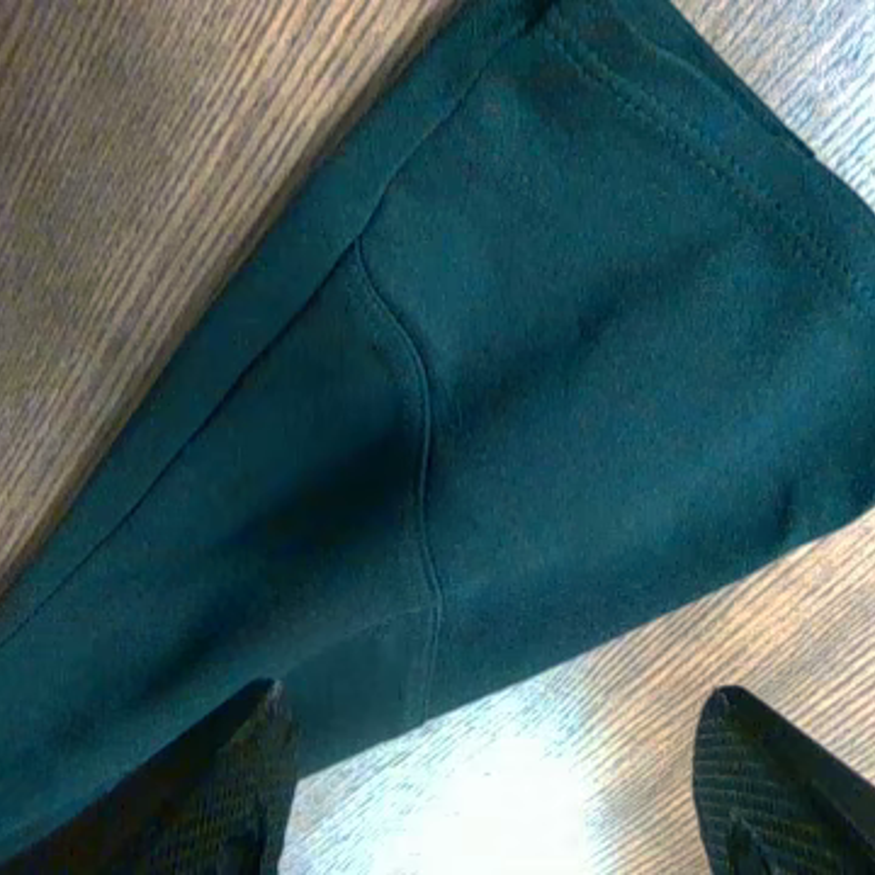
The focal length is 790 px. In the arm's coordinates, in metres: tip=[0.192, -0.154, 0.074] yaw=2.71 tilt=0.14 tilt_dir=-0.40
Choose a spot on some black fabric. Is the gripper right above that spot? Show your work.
Black fabric: at (579, 356)
Where the gripper would land: (550, 434)
Error right in the picture ≈ 0.005 m
Error up in the picture ≈ 0.018 m
Picture right, in the arm's axes = (cos(yaw), sin(yaw)) = (cos(2.71), sin(2.71)) = (-0.908, 0.418)
Picture up, in the arm's axes = (-sin(yaw), cos(yaw)) = (-0.418, -0.908)
Move = error right × picture right + error up × picture up = 0.005 × (-0.908, 0.418) + 0.018 × (-0.418, -0.908) = (-0.012, -0.014) m
Goal = tip + move = (0.192, -0.154) + (-0.012, -0.014) = (0.180, -0.168) m
Distance to move = √((-0.012)² + (-0.014)²) = 0.018 m
Lined up (within 0.02 m)? 0.018 < 0.02, so yes
